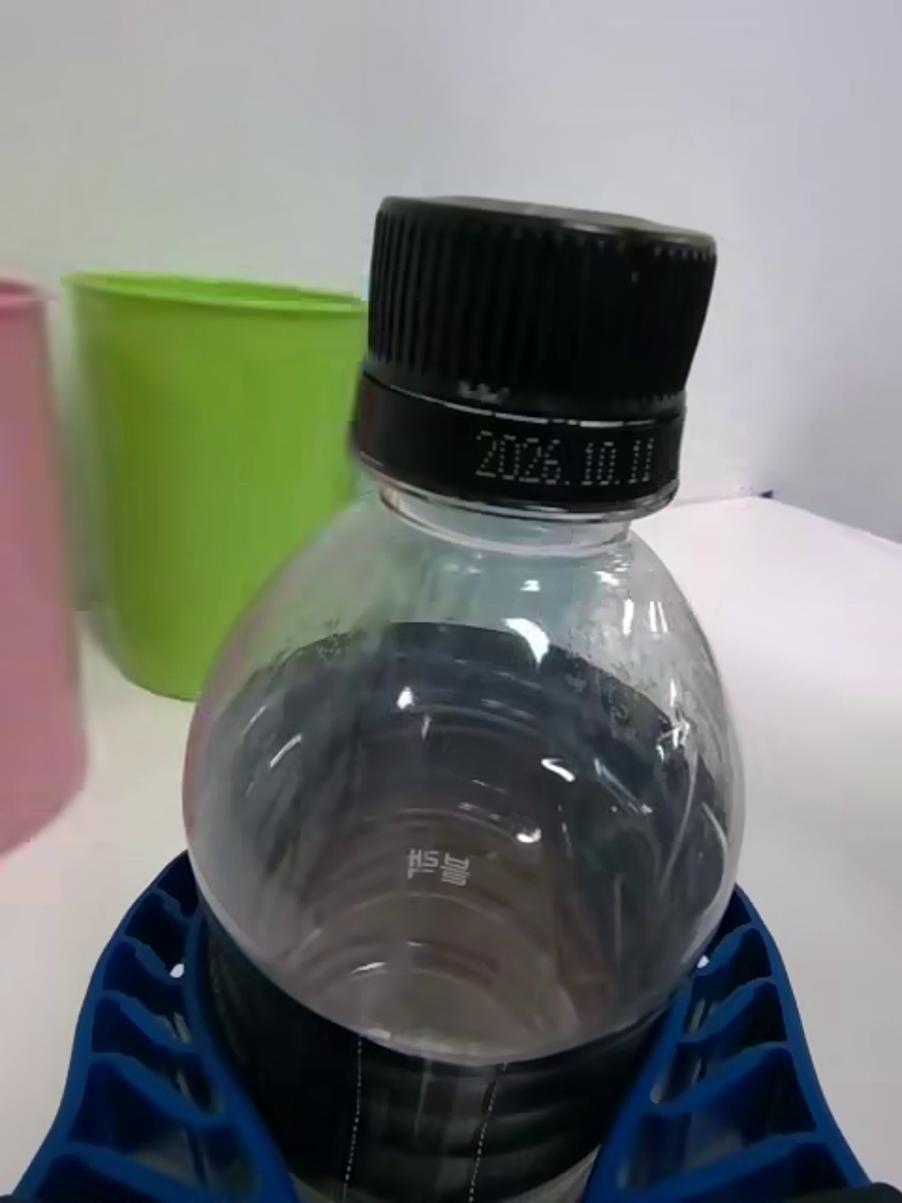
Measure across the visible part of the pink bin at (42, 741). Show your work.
Actual size ≈ 21.8 cm
Edges: (42, 303), (42, 824)
Apparent size = 824 - 303 = 521 px
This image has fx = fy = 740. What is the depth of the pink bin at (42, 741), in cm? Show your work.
Depth = focal length × actual size / apparent size = 740 × 21.8 / 521 = 31.0 cm
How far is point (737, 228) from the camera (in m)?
0.713
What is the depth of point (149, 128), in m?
0.428
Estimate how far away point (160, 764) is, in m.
0.380
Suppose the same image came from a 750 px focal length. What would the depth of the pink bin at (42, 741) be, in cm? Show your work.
Depth = focal length × actual size / apparent size = 750 × 21.8 / 521 = 31.4 cm
